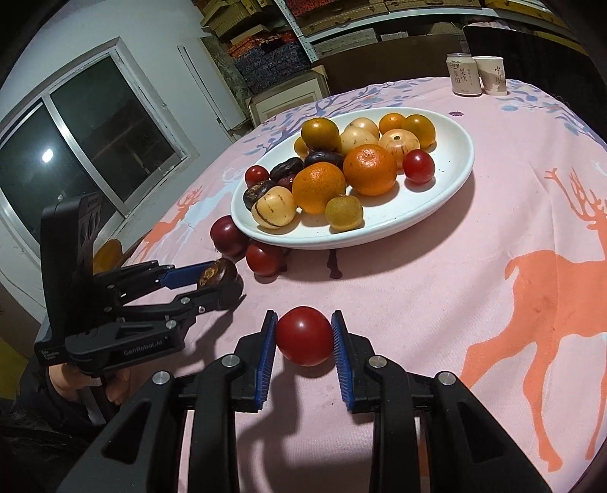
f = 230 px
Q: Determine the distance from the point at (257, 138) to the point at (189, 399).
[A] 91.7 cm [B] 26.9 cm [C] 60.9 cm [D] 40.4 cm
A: C
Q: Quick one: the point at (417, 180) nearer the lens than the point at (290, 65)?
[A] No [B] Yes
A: B
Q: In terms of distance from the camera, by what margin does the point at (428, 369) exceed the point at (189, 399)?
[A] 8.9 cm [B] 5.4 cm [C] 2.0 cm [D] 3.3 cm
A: D
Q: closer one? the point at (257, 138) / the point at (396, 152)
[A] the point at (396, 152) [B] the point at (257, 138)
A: A
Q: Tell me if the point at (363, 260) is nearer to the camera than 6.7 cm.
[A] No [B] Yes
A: A
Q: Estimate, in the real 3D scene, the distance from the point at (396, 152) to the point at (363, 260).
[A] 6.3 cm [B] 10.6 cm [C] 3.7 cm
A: B
